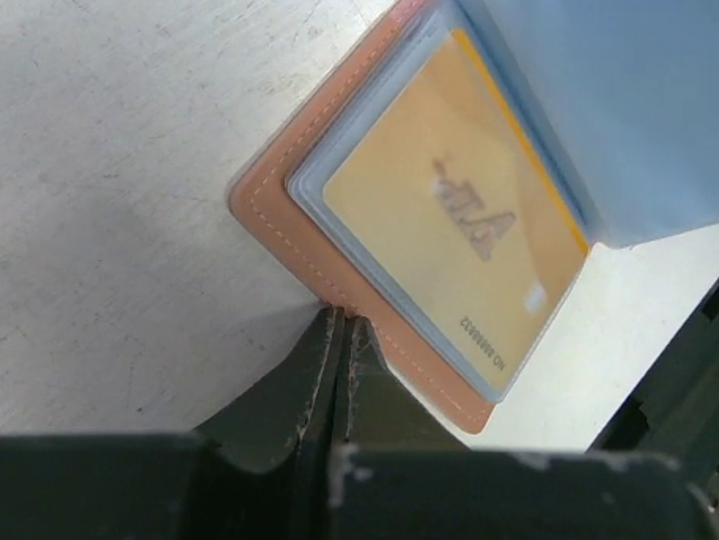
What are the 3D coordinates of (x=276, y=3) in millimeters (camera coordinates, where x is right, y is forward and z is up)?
(-17, 128, 55)

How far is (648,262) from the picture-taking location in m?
0.23

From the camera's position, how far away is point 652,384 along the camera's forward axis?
256mm

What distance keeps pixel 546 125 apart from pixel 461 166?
3.0 centimetres

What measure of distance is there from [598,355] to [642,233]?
63mm

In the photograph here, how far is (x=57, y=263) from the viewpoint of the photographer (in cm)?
11.5

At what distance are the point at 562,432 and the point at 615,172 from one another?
0.10 meters

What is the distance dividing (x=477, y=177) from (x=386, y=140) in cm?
2.9

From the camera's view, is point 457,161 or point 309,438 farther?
point 457,161

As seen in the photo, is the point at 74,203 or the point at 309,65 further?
the point at 309,65

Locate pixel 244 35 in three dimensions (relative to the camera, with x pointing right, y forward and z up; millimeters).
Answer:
(-23, 125, 48)

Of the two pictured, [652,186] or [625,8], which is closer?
[625,8]

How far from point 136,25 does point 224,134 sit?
2.6 centimetres

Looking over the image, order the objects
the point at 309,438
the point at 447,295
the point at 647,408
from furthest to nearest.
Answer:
the point at 647,408
the point at 447,295
the point at 309,438

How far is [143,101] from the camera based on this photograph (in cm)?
11.7

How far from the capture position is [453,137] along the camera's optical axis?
14.9 cm

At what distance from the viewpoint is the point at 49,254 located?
0.11 m

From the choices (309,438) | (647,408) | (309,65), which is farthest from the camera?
(647,408)

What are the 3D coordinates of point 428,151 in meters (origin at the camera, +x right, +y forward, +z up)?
(0.016, 0.146, 0.028)

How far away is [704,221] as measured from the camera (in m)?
0.17

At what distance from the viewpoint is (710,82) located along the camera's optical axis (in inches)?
5.48

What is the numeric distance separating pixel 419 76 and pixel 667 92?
0.06 m

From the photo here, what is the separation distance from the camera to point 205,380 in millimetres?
138
